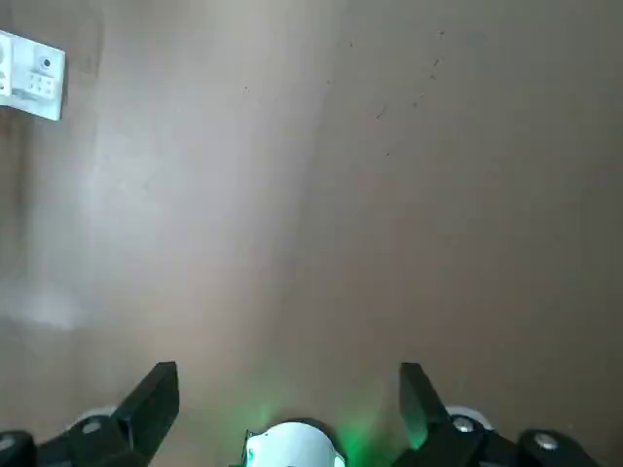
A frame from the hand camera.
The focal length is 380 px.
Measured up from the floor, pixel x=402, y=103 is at 0.0 centimetres.
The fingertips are 43.1 centimetres off the floor.
